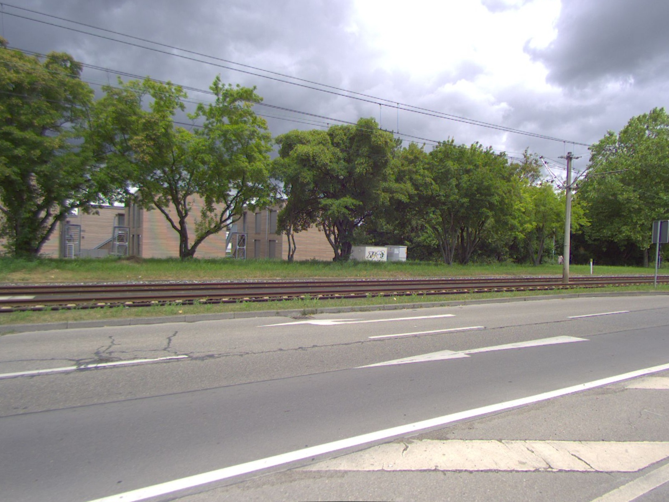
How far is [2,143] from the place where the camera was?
14934mm

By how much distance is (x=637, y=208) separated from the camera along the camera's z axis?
1747 inches

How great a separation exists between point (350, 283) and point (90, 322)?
11.3 meters

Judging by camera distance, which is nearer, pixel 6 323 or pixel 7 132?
pixel 6 323

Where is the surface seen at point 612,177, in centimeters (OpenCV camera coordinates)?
(3080, -786, 4451)

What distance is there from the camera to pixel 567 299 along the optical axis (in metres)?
13.2

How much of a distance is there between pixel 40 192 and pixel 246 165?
26.6ft

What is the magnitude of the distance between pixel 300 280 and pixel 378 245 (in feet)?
93.0

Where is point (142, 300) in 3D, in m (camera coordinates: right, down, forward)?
(-4.73, 1.18, 10.33)

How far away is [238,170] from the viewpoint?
21298mm

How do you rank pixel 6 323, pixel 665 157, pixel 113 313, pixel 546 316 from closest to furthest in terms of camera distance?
1. pixel 6 323
2. pixel 113 313
3. pixel 546 316
4. pixel 665 157

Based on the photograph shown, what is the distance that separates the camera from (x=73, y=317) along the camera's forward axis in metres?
7.90

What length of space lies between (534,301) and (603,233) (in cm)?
4306

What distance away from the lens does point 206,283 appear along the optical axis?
53.3ft

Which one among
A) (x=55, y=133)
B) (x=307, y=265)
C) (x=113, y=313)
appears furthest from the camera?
(x=307, y=265)

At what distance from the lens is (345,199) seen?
68.9ft

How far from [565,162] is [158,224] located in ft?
98.4

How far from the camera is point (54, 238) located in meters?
30.8

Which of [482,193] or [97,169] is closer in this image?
[97,169]

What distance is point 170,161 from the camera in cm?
1989

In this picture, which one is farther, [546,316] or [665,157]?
[665,157]

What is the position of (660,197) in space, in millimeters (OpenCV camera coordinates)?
(35128, -5579, 43128)

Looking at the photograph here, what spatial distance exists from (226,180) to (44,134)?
8426 mm
